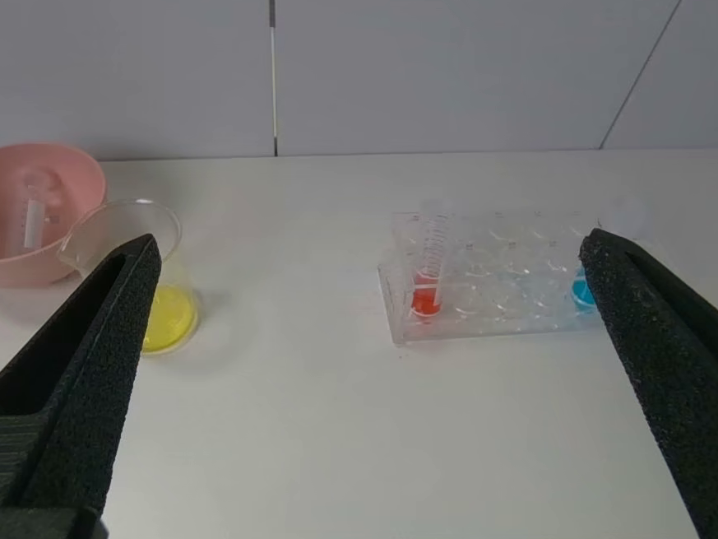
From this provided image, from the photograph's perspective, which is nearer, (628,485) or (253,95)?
(628,485)

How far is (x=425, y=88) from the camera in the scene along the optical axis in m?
0.56

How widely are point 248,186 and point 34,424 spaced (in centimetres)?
52.5

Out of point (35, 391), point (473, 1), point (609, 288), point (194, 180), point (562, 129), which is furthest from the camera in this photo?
point (562, 129)

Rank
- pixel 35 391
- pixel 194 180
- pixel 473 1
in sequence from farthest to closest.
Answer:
pixel 194 180
pixel 473 1
pixel 35 391

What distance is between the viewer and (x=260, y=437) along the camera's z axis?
40.5 centimetres

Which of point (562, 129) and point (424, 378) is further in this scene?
point (562, 129)

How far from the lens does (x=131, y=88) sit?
514 millimetres

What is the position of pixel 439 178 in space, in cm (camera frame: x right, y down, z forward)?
(9.1, -10.3, 61.0)

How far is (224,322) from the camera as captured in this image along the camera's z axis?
467 millimetres

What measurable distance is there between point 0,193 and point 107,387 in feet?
1.63

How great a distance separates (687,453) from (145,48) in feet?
1.73

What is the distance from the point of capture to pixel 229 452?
0.40m

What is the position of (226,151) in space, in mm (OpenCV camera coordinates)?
(-150, -133, 590)

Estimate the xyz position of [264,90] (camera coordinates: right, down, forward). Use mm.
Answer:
(-98, -183, 539)

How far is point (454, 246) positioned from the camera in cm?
54.1

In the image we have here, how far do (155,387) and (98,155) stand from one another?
291 mm

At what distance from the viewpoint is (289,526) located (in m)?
0.37

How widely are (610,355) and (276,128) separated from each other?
40.0 cm

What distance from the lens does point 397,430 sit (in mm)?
420

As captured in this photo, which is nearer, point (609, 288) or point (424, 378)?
point (609, 288)

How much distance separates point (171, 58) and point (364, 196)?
0.779 ft

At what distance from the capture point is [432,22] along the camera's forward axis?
0.51 meters
